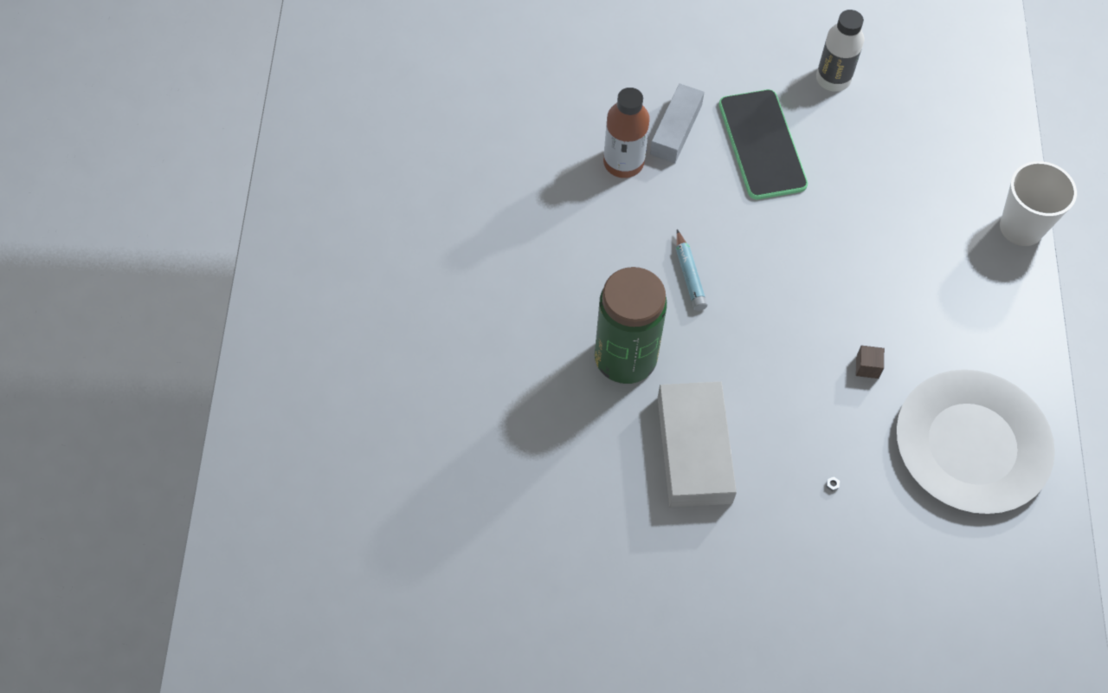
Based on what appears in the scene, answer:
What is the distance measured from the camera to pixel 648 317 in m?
1.505

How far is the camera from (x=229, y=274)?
264.5 centimetres

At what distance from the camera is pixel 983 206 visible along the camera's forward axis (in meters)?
1.753

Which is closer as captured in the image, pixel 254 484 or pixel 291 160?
pixel 254 484

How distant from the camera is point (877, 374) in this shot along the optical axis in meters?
1.633

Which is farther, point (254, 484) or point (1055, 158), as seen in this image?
point (1055, 158)

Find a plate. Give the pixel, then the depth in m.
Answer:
[975, 441], 1.603 m

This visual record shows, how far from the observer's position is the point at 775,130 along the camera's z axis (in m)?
1.791

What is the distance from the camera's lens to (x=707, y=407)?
158.4cm

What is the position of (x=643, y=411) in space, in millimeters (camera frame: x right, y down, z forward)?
(100, 73, 1617)

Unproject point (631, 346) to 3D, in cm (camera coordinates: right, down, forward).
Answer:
(8.3, 0.0, 154.6)

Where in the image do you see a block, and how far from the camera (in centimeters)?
[870, 361], 162.2 centimeters

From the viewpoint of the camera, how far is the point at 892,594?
1523mm

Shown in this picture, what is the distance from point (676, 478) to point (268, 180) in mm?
623

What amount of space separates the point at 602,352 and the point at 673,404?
0.320ft

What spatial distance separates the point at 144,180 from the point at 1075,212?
5.793 feet

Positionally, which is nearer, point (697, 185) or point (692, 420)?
point (692, 420)

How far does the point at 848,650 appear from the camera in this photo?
149.4 cm

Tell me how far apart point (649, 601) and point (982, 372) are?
1.527 ft
